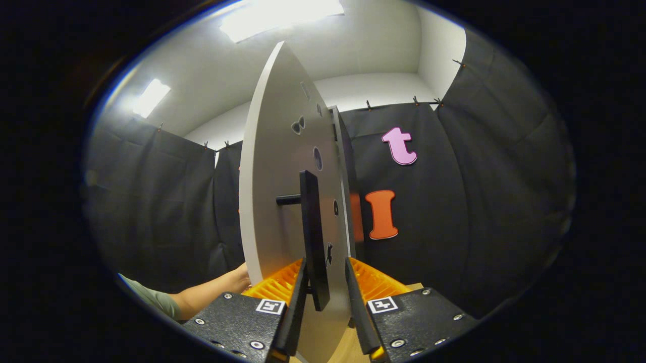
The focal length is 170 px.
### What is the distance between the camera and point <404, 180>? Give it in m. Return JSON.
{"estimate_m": 0.712}

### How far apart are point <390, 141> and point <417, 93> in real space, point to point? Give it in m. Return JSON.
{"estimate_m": 1.123}

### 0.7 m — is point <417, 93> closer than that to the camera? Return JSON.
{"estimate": false}

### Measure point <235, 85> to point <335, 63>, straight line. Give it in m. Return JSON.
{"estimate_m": 1.265}

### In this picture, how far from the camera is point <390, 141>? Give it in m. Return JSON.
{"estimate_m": 0.766}

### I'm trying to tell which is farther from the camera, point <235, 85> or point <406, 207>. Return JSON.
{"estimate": "point <235, 85>"}

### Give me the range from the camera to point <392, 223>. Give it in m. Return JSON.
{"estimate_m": 0.695}

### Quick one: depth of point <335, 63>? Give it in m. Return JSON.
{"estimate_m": 1.354}

